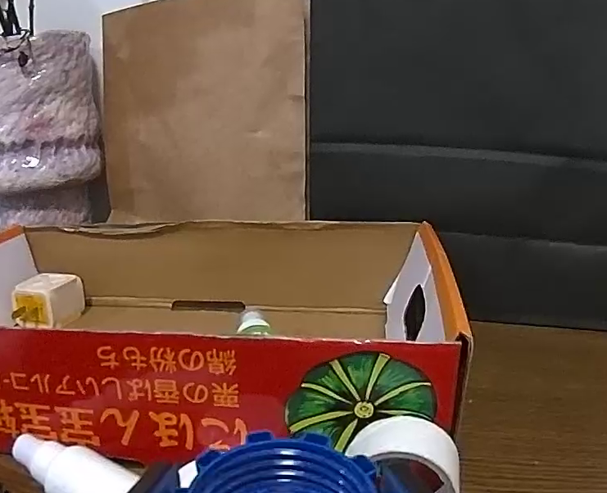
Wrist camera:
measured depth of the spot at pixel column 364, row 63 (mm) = 435
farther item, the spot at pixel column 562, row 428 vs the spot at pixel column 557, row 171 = spot at pixel column 557, row 171
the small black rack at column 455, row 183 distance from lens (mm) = not in this picture
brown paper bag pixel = column 207, row 102
